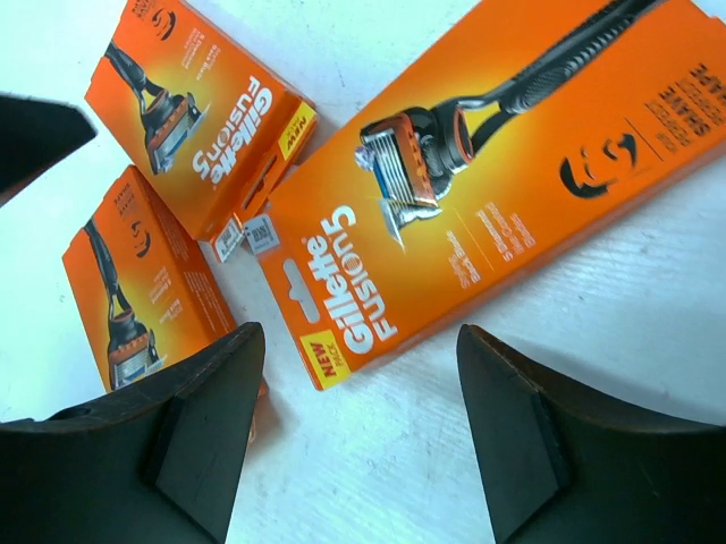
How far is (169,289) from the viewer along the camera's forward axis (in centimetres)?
26.0

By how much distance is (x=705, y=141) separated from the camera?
0.448 feet

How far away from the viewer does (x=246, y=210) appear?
244mm

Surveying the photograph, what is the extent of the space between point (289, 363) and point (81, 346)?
21.4cm

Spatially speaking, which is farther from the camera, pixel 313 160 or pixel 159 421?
pixel 313 160

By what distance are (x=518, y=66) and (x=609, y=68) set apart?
3.1 centimetres

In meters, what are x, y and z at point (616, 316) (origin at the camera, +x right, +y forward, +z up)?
(0.096, 0.166, -0.017)

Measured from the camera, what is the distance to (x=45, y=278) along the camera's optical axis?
1.274ft

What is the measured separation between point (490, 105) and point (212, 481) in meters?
0.157

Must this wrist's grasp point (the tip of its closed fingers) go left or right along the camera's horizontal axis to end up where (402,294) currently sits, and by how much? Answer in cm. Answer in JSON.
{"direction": "right", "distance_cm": 2.0}

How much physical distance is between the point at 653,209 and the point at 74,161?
1.367 feet

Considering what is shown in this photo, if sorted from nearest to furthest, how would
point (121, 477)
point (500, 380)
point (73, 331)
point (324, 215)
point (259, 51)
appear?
1. point (121, 477)
2. point (500, 380)
3. point (324, 215)
4. point (259, 51)
5. point (73, 331)

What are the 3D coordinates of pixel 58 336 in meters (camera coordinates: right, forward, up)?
(-0.254, 0.371, -0.055)

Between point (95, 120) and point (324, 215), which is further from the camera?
point (95, 120)

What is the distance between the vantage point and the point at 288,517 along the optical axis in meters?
0.237

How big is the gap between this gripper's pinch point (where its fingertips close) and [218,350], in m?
0.048

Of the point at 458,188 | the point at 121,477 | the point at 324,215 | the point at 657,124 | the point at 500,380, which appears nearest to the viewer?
the point at 121,477

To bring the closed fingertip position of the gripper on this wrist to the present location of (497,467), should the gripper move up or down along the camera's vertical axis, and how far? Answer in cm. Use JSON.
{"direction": "down", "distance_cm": 2.8}

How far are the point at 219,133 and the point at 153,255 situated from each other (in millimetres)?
85

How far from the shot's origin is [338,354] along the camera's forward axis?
20.7 centimetres

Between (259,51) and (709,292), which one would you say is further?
(259,51)

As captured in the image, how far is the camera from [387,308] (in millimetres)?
188

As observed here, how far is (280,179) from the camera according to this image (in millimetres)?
233

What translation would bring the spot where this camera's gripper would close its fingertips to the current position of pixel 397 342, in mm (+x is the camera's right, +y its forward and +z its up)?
(18, 35, -11)

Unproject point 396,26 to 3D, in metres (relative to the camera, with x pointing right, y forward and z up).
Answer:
(0.018, 0.224, 0.123)

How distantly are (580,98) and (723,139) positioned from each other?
0.146 feet

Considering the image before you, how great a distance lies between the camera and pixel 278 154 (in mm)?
236
